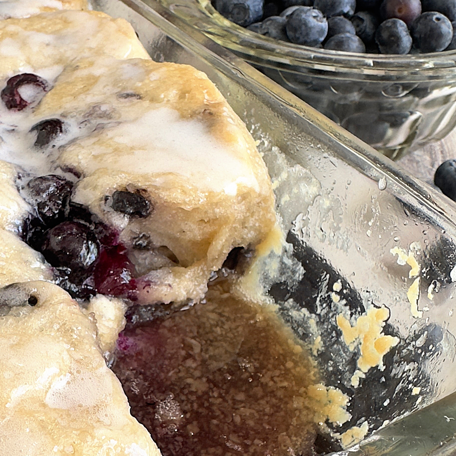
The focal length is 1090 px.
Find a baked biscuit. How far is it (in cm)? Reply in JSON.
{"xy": [161, 168], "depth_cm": 27.7}
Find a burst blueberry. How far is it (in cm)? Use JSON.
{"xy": [72, 248], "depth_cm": 26.6}
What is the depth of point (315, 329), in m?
0.287
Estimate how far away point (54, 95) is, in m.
0.307
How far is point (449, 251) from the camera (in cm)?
25.3
